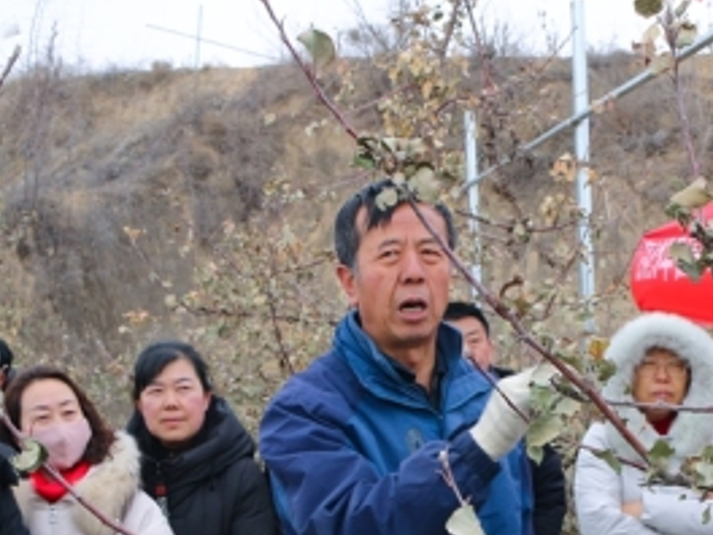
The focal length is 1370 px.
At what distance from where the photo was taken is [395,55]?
25.6ft

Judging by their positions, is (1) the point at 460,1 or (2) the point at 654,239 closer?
(2) the point at 654,239

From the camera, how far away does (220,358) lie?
8191mm

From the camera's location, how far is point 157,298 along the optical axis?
63.0ft

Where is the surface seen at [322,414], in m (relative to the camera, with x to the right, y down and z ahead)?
(-0.05, 0.23, 2.10)

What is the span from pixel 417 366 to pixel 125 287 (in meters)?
17.6

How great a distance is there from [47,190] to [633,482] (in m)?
17.9

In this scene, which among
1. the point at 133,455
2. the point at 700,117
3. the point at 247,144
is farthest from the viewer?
the point at 247,144

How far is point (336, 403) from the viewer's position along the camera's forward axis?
6.95ft

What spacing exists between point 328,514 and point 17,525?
1.23 metres

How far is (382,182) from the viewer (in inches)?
66.6

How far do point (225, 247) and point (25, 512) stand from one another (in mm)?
5568

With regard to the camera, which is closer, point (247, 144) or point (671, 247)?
point (671, 247)

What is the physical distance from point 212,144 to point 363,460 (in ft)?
67.6

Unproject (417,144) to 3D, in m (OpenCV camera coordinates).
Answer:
(0.06, -0.13, 1.45)

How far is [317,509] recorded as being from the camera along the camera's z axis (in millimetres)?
1945

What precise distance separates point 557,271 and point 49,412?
369 cm

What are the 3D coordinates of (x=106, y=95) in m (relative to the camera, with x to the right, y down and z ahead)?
(-4.30, -2.94, 24.79)

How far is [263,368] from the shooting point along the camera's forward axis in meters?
6.99

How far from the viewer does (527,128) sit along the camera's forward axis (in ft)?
32.4

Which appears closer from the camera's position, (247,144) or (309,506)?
(309,506)

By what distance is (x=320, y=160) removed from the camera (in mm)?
22815

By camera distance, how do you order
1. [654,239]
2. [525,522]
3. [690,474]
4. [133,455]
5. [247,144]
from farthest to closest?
[247,144] → [654,239] → [133,455] → [525,522] → [690,474]
